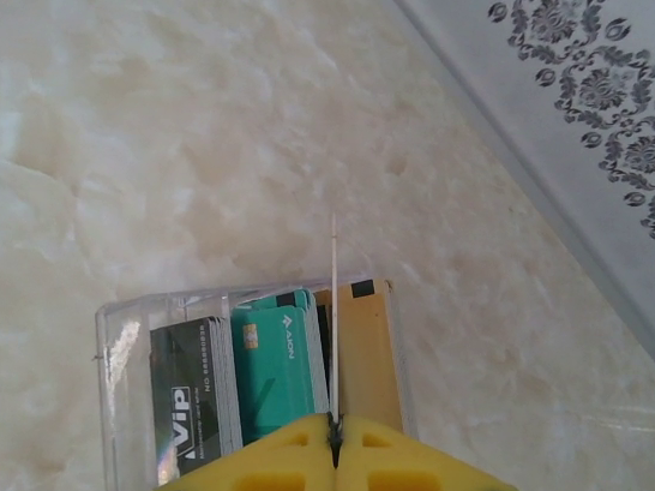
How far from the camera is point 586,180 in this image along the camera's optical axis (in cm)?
38.2

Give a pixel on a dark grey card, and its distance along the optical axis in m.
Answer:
[191, 385], 0.200 m

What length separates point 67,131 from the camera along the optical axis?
24.2 centimetres

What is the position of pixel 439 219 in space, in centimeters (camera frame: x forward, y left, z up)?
(33.2, -7.9, 1.8)

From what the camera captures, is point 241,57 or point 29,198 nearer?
point 29,198

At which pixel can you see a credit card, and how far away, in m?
[362, 349], 0.207 m

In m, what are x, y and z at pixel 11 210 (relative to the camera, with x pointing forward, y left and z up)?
(0.223, 0.149, 0.016)

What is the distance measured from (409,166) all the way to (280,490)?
0.933ft

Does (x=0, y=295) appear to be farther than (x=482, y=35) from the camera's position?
No

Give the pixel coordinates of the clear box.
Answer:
[131, 367]

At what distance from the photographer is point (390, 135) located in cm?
33.1

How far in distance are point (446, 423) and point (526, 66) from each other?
26.2cm

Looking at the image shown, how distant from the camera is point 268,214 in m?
0.278

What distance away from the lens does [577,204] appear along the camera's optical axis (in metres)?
0.397

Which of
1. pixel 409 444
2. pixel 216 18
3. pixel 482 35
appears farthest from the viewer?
pixel 482 35

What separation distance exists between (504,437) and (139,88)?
1.033 ft

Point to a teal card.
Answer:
(275, 361)

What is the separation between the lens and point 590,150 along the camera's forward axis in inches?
14.31

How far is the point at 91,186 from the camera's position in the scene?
9.47 inches

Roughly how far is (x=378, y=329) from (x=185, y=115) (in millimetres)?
164

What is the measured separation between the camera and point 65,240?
0.229 metres
